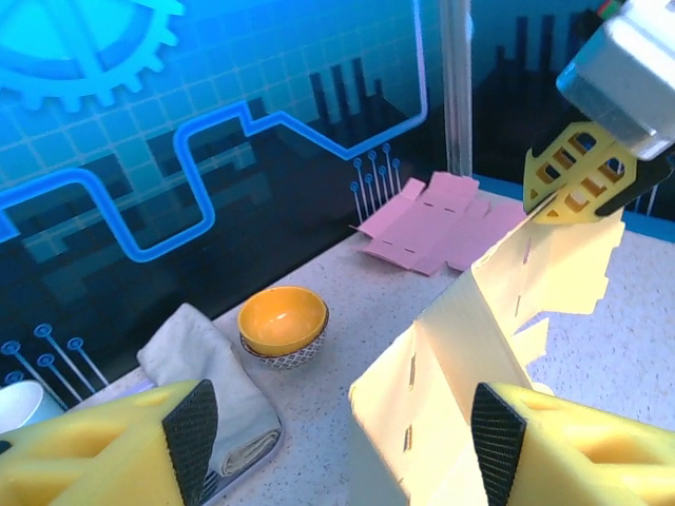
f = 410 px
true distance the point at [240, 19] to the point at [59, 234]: 35.7 cm
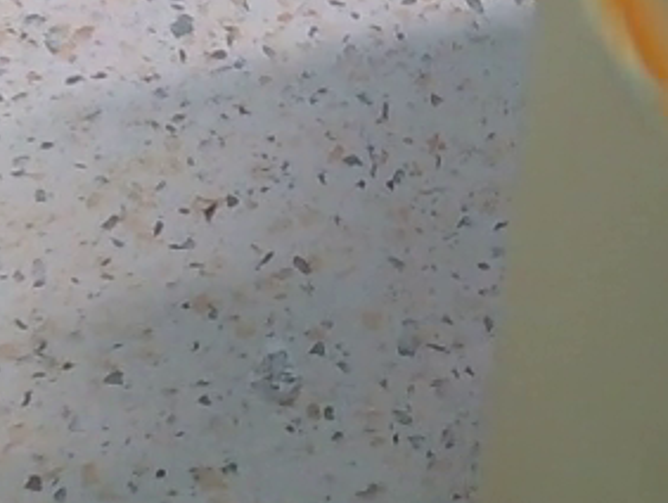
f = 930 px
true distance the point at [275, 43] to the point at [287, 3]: 0.9 cm
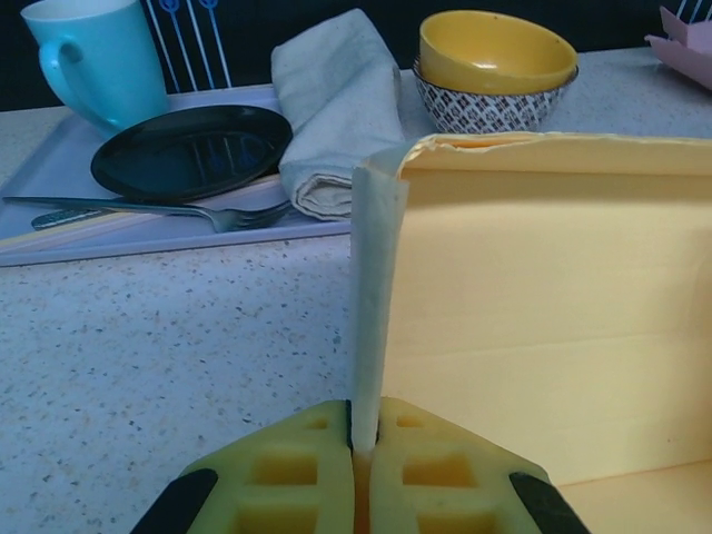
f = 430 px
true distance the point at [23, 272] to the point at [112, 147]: 11.5 cm
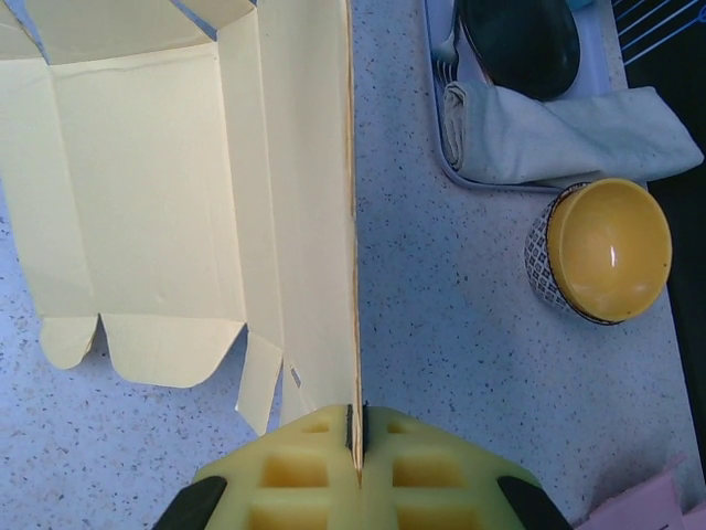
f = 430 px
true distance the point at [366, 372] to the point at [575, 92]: 36.4 cm
